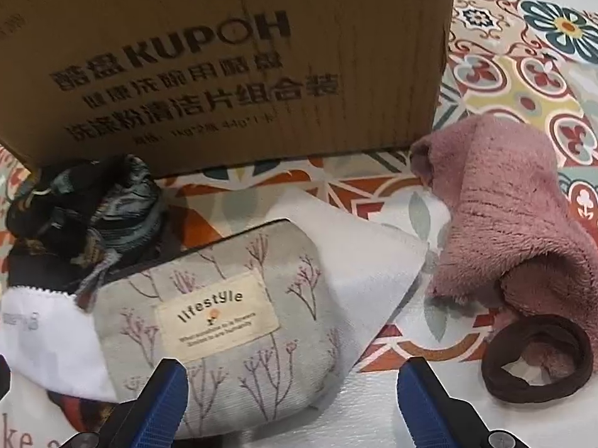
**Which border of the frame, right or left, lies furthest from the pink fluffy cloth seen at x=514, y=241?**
left

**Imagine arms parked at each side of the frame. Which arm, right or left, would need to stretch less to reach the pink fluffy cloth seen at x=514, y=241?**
right

